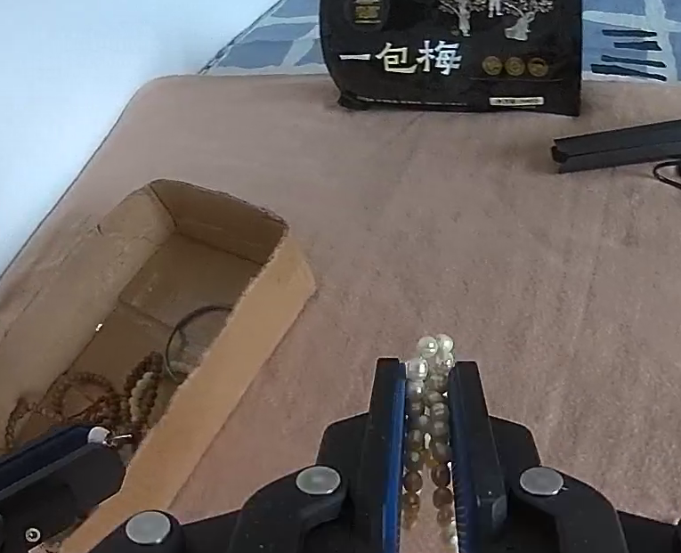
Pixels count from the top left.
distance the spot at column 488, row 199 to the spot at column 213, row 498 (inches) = 11
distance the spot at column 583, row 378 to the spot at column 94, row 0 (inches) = 26
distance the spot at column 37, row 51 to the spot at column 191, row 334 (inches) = 15
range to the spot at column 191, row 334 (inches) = 15
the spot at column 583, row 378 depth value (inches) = 12
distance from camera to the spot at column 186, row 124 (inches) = 23
